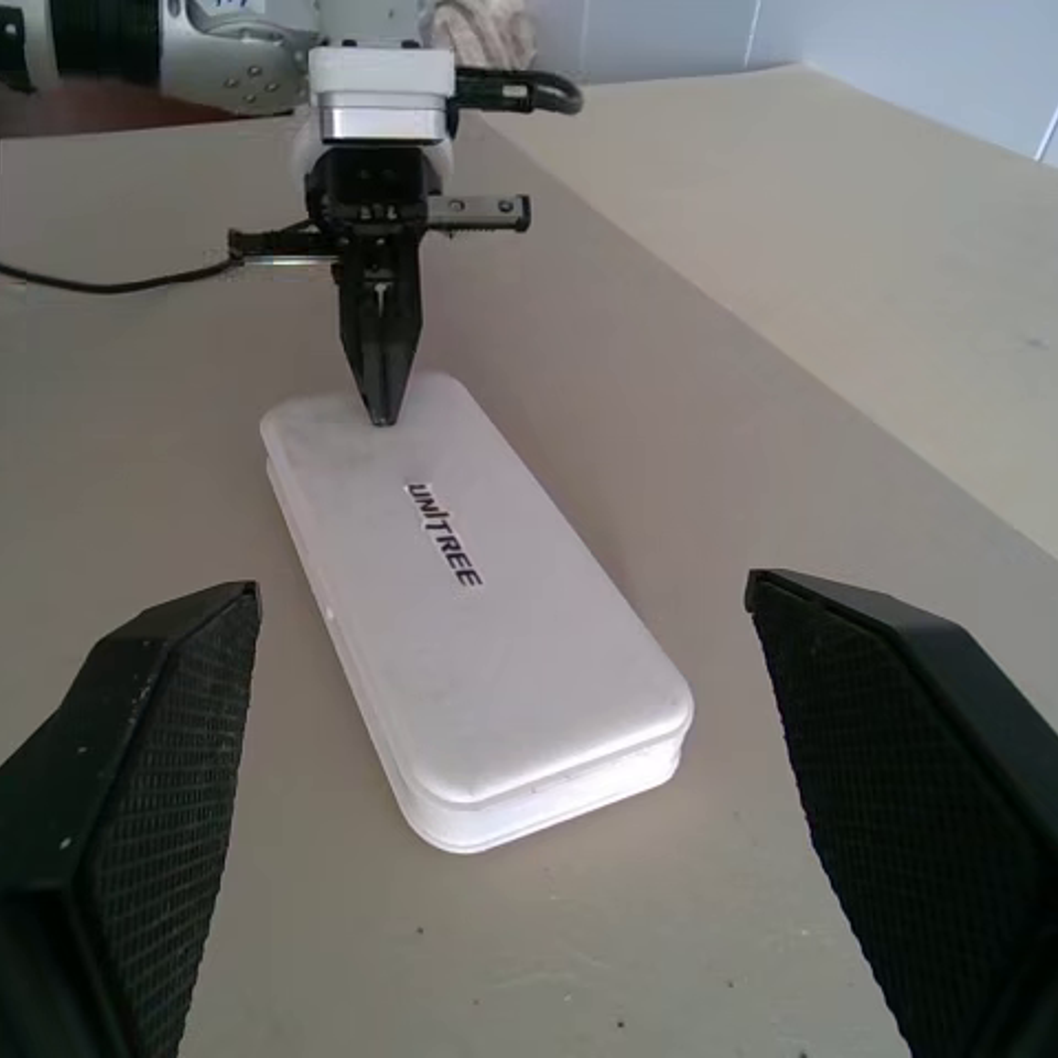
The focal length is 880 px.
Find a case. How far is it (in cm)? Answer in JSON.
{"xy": [483, 618], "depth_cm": 27.1}
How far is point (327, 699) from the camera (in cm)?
27.6
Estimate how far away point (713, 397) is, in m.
0.402
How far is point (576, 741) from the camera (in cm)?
23.5
